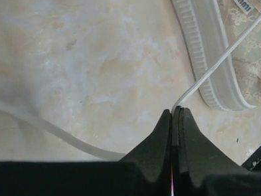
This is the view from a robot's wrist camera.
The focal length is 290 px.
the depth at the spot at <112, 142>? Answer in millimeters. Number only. 233
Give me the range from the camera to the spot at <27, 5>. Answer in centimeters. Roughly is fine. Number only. 18
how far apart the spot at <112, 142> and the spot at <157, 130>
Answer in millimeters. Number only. 125
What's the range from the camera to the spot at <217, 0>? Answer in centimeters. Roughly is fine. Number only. 23
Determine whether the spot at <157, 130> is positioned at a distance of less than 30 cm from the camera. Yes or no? yes
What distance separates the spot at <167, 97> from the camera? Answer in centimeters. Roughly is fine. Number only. 27
